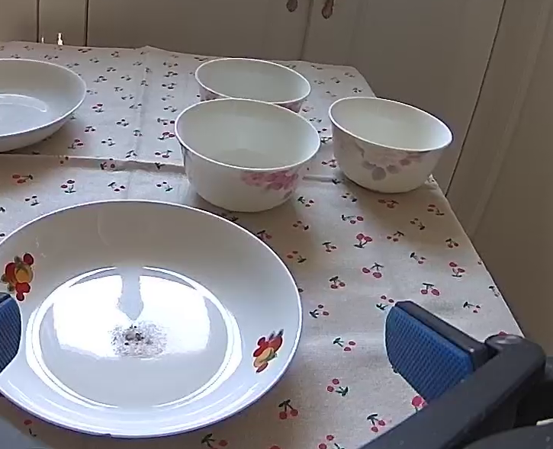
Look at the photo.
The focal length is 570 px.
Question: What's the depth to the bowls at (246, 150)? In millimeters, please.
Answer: 469

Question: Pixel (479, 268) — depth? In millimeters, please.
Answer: 419

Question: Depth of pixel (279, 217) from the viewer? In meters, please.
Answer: 0.433

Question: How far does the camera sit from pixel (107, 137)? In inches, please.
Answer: 19.5

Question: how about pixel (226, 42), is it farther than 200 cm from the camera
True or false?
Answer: False.

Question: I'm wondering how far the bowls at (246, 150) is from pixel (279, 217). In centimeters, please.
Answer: 7.2

